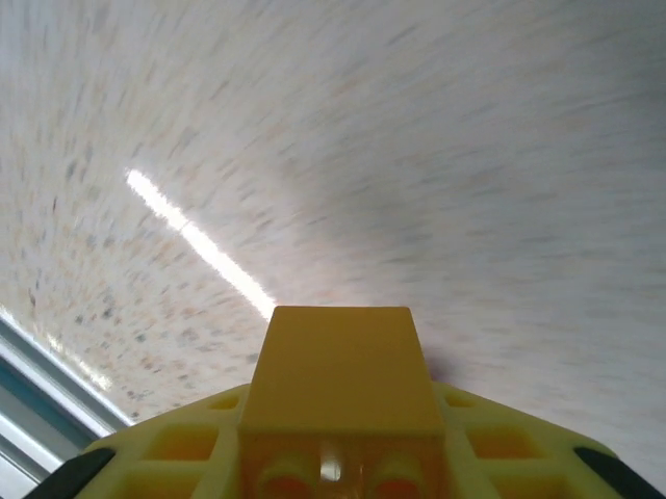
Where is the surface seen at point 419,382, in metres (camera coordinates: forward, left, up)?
(0.074, -0.016, -0.023)

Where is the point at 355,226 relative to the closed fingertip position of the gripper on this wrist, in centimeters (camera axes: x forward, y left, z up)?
(5.7, -0.6, 4.5)

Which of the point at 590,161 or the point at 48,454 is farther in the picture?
the point at 48,454

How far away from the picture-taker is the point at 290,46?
0.446ft

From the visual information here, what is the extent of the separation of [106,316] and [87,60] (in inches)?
3.81

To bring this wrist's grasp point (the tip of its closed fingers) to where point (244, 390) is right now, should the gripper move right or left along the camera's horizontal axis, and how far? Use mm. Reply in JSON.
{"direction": "left", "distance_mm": 20}

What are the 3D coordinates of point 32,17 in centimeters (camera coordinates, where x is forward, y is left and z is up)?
(13.9, 10.3, 8.1)

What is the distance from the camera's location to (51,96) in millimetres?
145

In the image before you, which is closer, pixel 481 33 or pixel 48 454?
pixel 481 33

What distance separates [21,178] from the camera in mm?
153

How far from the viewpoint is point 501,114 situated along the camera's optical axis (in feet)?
0.451

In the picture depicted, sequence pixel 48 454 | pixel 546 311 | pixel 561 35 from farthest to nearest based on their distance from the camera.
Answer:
pixel 48 454
pixel 546 311
pixel 561 35

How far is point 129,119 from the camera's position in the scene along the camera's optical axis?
0.145 meters

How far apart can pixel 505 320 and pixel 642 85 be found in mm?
92

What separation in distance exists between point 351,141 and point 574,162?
3.07 inches

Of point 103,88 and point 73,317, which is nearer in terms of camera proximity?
point 103,88

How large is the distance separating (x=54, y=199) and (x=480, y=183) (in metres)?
0.159

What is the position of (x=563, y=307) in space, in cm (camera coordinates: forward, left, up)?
(15.3, -8.7, -2.0)

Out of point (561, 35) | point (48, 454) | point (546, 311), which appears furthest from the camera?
point (48, 454)

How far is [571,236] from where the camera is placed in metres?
0.146

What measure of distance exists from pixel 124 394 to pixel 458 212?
158 mm

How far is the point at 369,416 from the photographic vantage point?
0.067 m

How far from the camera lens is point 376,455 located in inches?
2.57

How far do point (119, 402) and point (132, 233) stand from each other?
7.7 cm

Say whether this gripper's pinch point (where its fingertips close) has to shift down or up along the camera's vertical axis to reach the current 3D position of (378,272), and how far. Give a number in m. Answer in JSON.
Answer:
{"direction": "up", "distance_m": 0.027}

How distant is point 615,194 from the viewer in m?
0.142

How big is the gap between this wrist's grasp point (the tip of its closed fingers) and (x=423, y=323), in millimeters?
73
